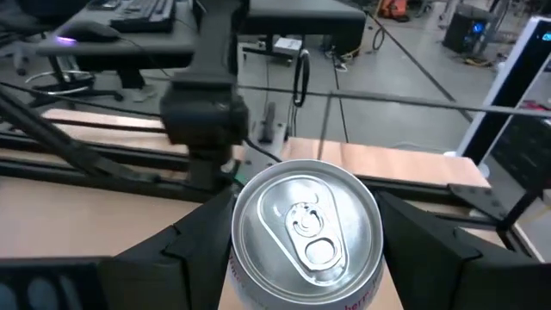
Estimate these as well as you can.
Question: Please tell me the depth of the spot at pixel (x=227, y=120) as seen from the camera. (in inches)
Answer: 11.2 in

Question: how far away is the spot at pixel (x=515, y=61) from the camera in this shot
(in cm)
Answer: 158.5 cm

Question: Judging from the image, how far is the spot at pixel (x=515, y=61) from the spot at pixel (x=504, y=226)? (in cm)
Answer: 178.8 cm

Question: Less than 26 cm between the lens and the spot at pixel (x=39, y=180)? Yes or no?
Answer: No

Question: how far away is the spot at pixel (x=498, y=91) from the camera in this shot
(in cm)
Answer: 170.1 cm

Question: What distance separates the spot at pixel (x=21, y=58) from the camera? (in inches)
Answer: 95.0 in

